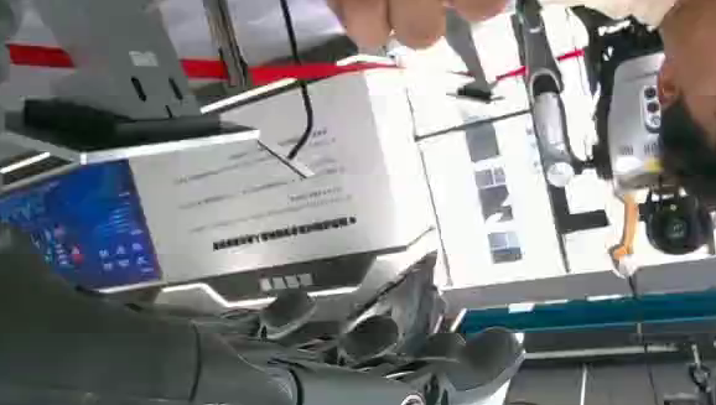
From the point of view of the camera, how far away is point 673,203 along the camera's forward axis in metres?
1.671

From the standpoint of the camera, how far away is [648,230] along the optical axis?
67.18 inches

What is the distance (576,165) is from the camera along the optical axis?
1.663 metres

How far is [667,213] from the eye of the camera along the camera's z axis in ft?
5.552

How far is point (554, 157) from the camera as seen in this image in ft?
5.512

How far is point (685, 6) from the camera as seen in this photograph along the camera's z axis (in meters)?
0.615

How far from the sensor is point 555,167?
1.679m

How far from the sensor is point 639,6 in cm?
65.3
